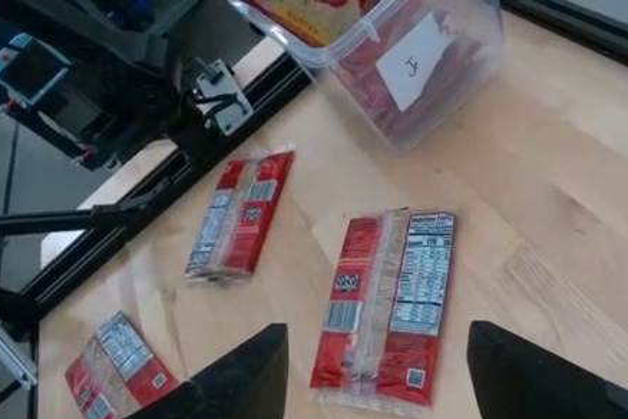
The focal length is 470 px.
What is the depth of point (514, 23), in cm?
46.6
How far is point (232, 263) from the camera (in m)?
0.496
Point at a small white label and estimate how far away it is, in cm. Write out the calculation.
Pixel: (407, 63)
Endpoints: (389, 88), (445, 32)
Span in the image = √((445 - 389)² + (88 - 32)²) = 79 px
Actual span ≈ 6.3 cm
Distance = focal length × actual span / span in the image = 470 × 6.3 / 79 = 37.5 cm
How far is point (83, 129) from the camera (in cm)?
255.1
